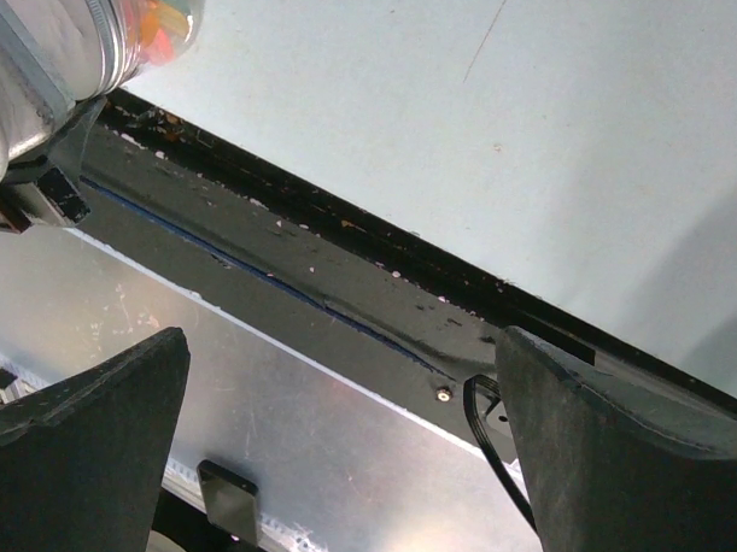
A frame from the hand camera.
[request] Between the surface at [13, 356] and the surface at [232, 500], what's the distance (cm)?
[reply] 35.6
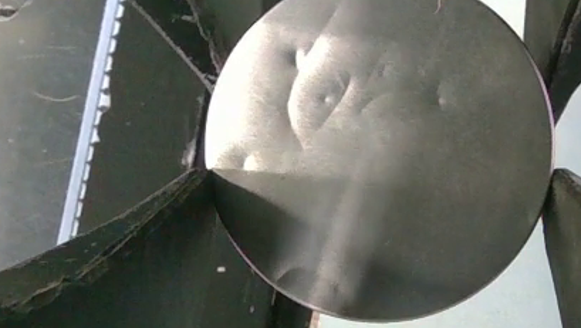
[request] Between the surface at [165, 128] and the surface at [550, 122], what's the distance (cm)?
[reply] 28.4
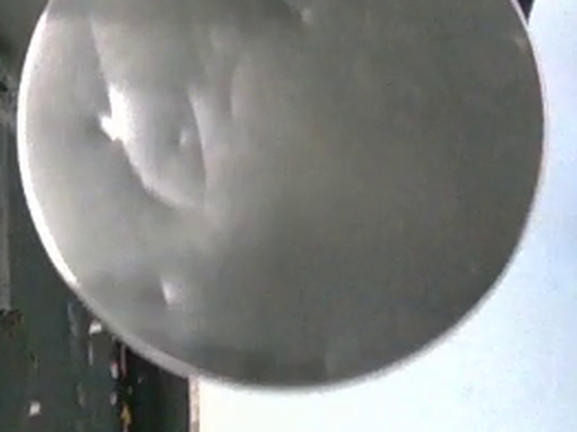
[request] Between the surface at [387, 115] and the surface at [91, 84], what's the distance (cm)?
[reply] 4.5
